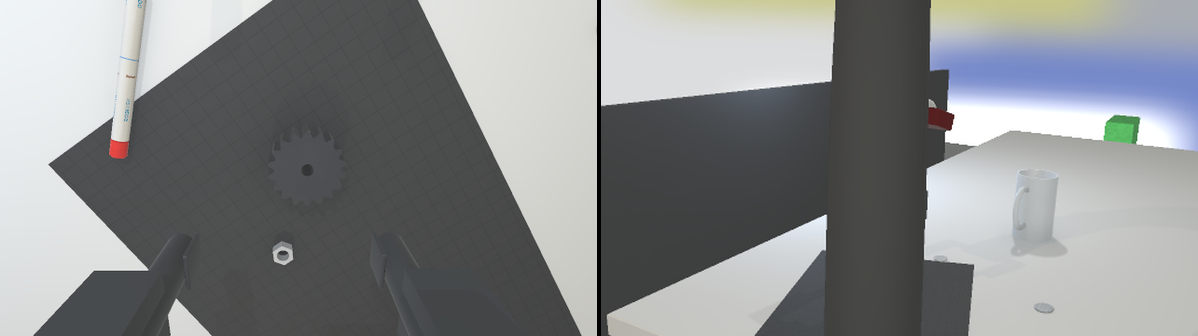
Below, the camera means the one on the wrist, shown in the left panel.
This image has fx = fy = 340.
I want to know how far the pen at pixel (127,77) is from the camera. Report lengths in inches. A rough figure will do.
The depth is 7 inches.
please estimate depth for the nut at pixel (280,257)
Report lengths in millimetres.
232 millimetres.
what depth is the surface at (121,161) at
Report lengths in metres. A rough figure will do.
0.21 metres from the camera.
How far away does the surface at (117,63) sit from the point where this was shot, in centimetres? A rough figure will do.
That's 19 centimetres.
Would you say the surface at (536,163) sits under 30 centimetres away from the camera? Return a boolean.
True
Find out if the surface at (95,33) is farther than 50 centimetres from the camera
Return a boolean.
False
